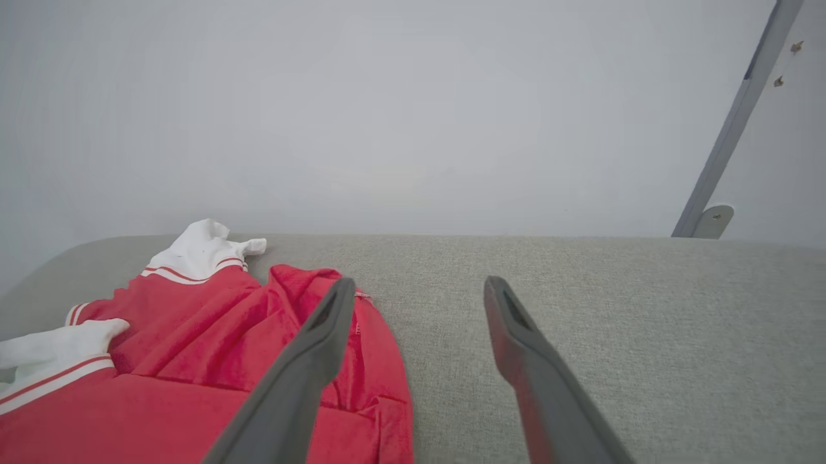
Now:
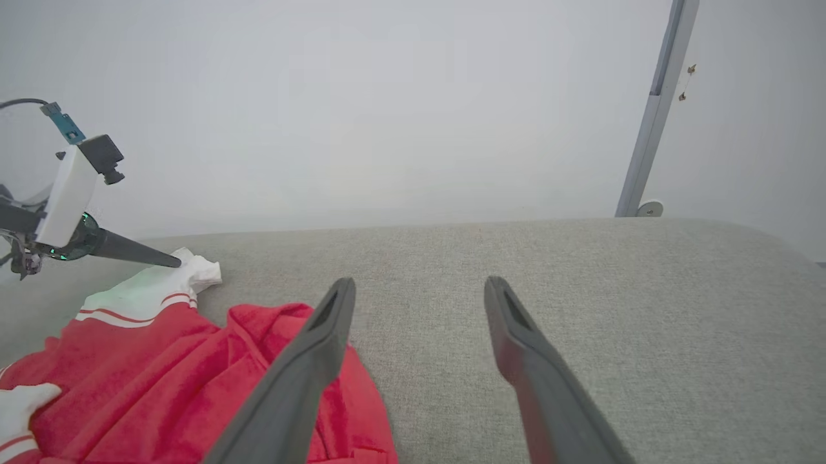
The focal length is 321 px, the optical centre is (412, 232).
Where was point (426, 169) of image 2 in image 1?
[453, 164]
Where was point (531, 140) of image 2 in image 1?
[582, 134]
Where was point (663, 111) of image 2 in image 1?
[751, 98]
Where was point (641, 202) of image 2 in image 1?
[708, 205]
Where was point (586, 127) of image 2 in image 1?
[654, 120]
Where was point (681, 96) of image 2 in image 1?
[777, 82]
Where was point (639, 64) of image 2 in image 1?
[733, 41]
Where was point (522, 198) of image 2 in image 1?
[565, 200]
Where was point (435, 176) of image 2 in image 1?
[463, 172]
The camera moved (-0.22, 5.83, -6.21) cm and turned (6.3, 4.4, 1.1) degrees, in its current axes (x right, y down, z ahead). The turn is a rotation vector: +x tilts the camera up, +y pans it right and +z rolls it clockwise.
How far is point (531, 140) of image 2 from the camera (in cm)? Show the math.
In image 1: (582, 134)
Lens distortion: small
Without the rotation = (582, 134) rotated by (-6.3, -4.4, -1.1) degrees = (546, 171)
Parallax in y = 171 - 140 = 31 px
Pixels from centre = 171 - 232 = -61 px
Depth = (focal length * move down - pixels from centre * move ahead) / parallax = (321 * 5.83 - (-61) * (-6.21)) / 31 = (1871.43 - 378.81) / 31 = 1492.62 / 31 = 48.1 cm
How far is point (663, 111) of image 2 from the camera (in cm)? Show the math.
In image 1: (751, 98)
Lens distortion: too large to triangulate
Depth by eye ~ 48.1 cm
